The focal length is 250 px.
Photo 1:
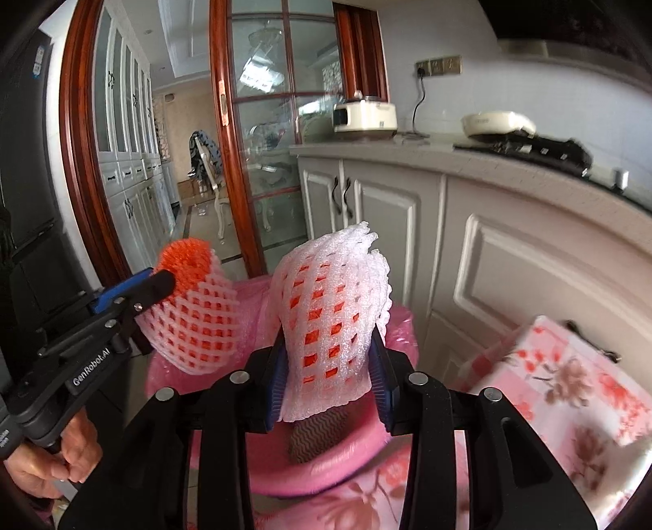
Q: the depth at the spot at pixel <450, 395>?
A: It's 7.2 cm away.
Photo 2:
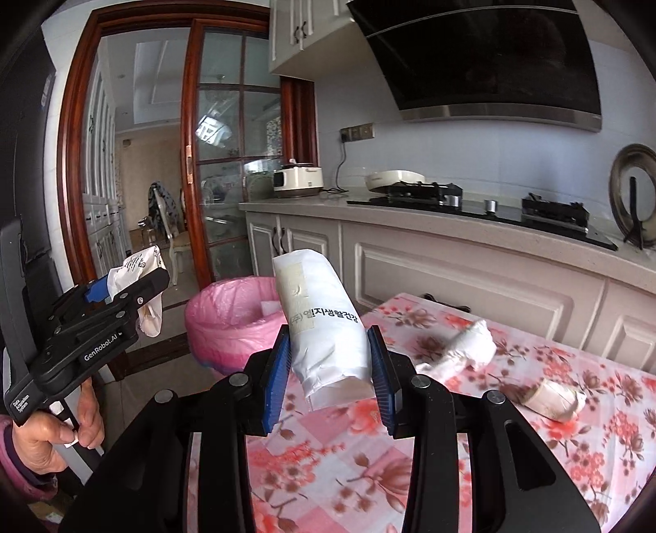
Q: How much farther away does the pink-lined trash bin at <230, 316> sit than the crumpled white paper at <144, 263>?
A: Roughly 39.8 cm farther from the camera.
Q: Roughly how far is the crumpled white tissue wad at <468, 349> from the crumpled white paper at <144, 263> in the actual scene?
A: roughly 40.9 cm
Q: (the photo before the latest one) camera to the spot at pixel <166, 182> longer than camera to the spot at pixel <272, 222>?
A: Yep
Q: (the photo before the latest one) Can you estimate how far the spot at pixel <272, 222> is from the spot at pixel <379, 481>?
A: Estimated: 127.1 cm.
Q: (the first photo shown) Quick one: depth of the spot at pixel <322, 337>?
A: 10.9 cm from the camera.
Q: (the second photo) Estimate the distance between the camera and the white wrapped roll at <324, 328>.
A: About 10.6 cm.
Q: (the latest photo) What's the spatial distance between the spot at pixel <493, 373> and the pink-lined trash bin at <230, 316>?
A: My estimate is 56.1 cm.
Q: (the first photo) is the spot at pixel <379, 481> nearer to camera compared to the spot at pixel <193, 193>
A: Yep
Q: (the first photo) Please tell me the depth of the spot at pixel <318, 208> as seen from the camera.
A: 99.7 cm or so.
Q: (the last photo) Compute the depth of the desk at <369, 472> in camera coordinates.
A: Estimated at 21.1 cm.
